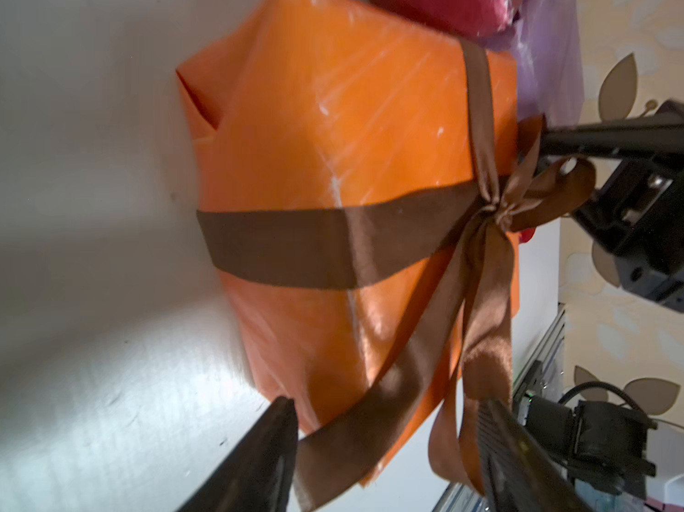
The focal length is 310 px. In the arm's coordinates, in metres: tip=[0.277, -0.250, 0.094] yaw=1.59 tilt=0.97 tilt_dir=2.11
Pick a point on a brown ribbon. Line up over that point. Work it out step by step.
Brown ribbon: pixel (350, 256)
Spot straight below the gripper: (388, 412)
Error right in the image: about -0.015 m
Error up in the image: about 0.046 m
Image right, in the arm's axes = (cos(yaw), sin(yaw)) = (cos(1.59), sin(1.59)) = (-0.019, 1.000)
Image up, in the arm's axes = (-sin(yaw), cos(yaw)) = (-1.000, -0.019)
Move = error right * image right + error up * image up = -0.015 * (-0.019, 1.000) + 0.046 * (-1.000, -0.019) = (-0.046, -0.016) m
New position = tip + move = (0.277, -0.250) + (-0.046, -0.016) = (0.231, -0.266) m
Distance to move = sqrt((-0.046)^2 + (-0.016)^2) = 0.049 m
Lined up before moving (within 0.02 m)? 0.049 >= 0.02, so no
